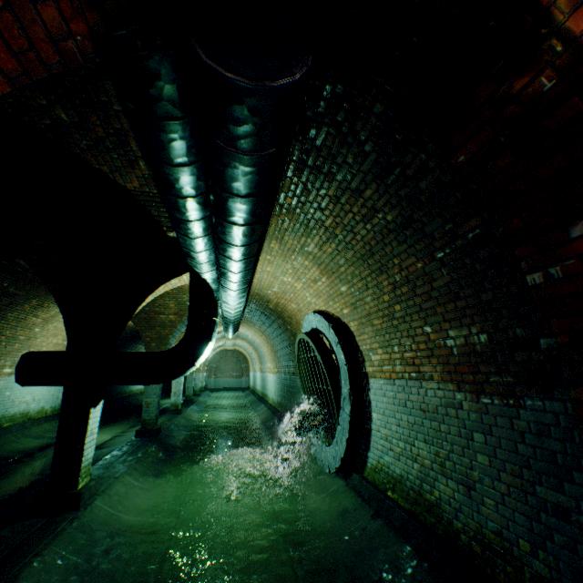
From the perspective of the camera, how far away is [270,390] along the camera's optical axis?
655 inches

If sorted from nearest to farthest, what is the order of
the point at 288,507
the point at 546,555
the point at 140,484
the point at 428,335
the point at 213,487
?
the point at 546,555 → the point at 428,335 → the point at 288,507 → the point at 140,484 → the point at 213,487

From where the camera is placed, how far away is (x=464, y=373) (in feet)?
9.84

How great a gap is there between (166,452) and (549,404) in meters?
8.93

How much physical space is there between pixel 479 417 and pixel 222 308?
19.6ft

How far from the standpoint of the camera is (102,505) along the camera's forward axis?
4680 mm

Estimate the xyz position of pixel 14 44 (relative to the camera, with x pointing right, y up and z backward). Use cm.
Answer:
(-115, 103, -121)

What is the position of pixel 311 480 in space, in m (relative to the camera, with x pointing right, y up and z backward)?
(0.43, -3.94, -6.08)

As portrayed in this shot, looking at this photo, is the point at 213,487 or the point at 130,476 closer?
the point at 130,476

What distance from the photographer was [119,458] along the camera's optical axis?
6.91m

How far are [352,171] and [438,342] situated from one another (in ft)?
7.10

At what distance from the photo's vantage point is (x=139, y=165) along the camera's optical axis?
347 cm

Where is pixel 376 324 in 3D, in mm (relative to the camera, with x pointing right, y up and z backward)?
(1363, -532, -4664)

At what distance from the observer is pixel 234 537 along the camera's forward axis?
4500mm

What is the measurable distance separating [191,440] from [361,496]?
23.8ft

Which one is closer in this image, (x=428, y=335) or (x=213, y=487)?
(x=428, y=335)

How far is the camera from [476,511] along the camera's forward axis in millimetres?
2803

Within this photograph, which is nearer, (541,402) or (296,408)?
(541,402)

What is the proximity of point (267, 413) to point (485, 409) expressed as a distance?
13416mm

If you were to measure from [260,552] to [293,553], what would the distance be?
55 centimetres

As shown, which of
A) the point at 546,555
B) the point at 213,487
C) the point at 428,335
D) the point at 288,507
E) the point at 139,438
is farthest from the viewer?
the point at 139,438

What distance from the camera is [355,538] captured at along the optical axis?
3980 mm

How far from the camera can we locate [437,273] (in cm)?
319
